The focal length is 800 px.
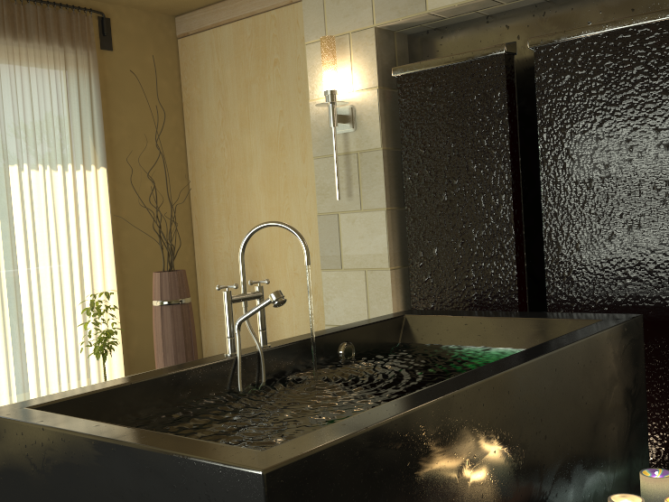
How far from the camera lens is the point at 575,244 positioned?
11.7 feet

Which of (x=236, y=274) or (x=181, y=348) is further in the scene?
(x=236, y=274)

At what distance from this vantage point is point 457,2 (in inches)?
150

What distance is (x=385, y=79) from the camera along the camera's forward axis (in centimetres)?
417

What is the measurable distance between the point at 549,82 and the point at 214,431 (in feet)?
7.35

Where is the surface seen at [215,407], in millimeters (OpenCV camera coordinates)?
(-374, 491, 2485)

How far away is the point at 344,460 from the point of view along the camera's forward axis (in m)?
1.64

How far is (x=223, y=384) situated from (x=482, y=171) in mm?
1741

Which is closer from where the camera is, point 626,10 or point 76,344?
point 626,10

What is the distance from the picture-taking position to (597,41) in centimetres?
343

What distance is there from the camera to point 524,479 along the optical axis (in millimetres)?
2288

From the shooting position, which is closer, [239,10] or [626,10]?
[626,10]

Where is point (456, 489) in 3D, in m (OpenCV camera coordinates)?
(0.30, 0.60, 1.99)

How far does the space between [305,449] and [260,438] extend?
552 mm

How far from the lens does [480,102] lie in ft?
12.4

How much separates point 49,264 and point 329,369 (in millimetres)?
2350

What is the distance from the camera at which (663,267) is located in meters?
3.33

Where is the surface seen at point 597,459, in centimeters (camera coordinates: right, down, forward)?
(89, 70, 272)

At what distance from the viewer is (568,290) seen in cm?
359

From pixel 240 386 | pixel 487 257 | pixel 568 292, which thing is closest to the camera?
pixel 240 386

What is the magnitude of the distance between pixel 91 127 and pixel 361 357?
8.49ft

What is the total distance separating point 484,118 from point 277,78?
1.64 meters

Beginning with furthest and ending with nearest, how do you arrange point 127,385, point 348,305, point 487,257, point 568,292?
point 348,305
point 487,257
point 568,292
point 127,385
